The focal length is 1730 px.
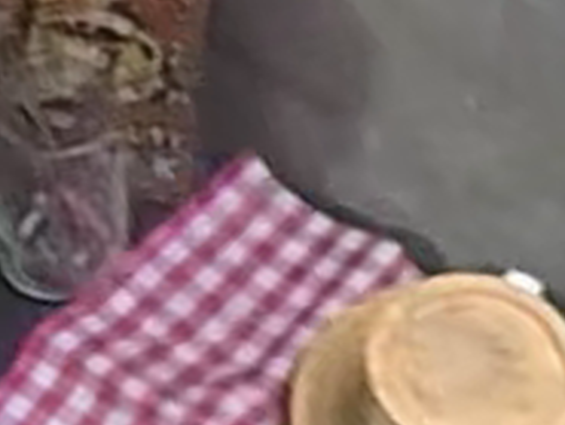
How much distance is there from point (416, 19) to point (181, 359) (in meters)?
0.221

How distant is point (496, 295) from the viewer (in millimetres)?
834

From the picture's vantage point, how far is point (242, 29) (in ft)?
3.032

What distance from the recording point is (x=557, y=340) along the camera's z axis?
82.1 centimetres

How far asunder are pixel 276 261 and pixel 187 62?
0.406 feet

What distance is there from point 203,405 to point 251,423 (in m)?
0.028

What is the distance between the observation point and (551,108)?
2.756 feet

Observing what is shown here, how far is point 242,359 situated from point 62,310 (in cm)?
10.1

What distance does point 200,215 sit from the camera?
0.981m

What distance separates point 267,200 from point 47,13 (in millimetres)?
172

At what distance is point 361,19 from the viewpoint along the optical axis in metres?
0.880

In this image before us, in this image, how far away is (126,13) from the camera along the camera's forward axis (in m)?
0.908

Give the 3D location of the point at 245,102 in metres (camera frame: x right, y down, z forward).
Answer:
(-0.020, -0.061, 0.958)

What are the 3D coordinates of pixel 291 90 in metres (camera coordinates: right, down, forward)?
(0.005, -0.066, 0.936)

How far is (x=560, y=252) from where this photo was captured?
91.3 centimetres

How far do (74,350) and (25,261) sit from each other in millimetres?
70

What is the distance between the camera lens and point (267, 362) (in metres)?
0.919

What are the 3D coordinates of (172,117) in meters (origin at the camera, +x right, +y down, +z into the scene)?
(-0.061, -0.052, 0.953)
